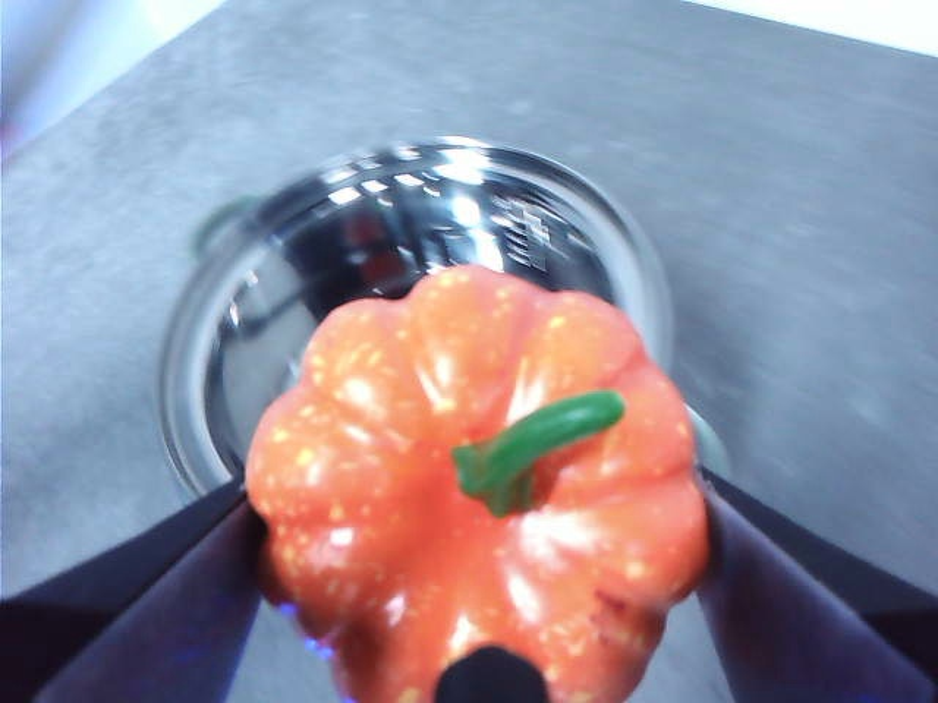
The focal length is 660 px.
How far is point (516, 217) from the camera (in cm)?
36.5
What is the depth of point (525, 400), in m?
0.096
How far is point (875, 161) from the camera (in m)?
0.491
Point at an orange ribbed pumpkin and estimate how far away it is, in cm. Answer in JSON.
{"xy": [484, 500], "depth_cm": 9.0}
